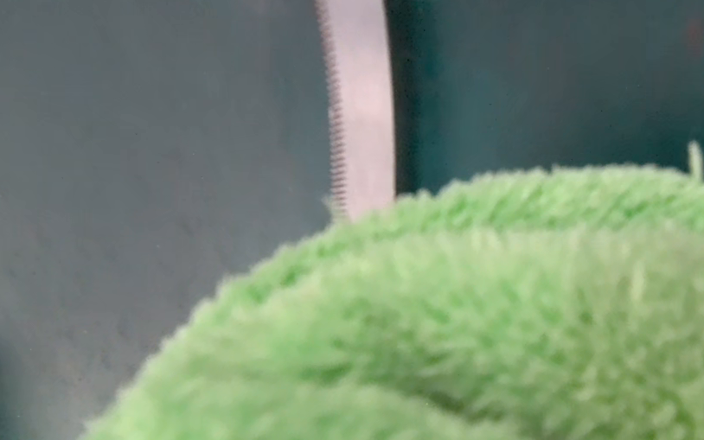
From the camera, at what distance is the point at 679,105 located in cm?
8.7

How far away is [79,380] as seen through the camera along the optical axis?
0.234 m

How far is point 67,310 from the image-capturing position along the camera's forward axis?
0.732 ft

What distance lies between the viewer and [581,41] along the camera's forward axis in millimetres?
96

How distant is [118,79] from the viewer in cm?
17.3

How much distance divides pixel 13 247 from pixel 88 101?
7.2 cm

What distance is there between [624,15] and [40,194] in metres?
0.178

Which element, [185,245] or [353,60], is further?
[185,245]

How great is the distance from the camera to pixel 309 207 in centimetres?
14.5

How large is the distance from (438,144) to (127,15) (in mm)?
84

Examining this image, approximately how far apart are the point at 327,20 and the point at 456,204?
0.061m

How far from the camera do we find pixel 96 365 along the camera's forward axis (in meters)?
0.223

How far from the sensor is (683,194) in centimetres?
6.5

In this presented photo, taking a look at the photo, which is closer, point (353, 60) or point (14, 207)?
point (353, 60)

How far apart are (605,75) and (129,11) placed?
114mm

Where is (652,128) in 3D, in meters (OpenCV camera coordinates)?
(0.049, -0.015, 0.090)

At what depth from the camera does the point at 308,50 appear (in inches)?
5.24

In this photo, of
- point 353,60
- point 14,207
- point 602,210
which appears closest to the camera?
point 602,210

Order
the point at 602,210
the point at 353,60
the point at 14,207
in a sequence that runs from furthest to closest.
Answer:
the point at 14,207 > the point at 353,60 > the point at 602,210

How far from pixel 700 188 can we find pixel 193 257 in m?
0.138

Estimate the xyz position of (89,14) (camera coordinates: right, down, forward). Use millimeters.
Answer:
(-57, -43, 172)

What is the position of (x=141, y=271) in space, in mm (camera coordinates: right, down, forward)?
(-55, 15, 191)
